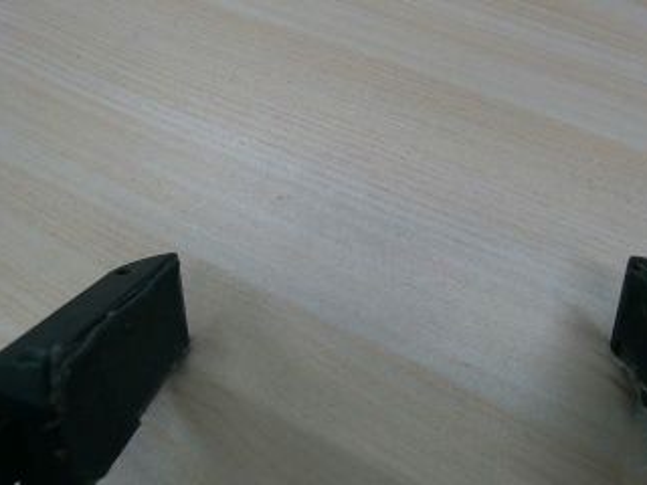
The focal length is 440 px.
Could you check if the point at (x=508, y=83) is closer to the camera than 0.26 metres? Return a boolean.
True
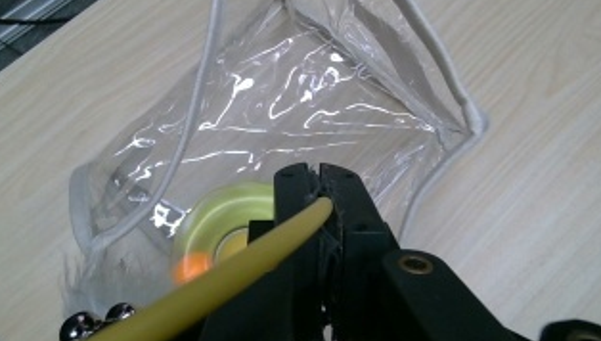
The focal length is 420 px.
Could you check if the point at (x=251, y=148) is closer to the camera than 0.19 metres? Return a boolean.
False
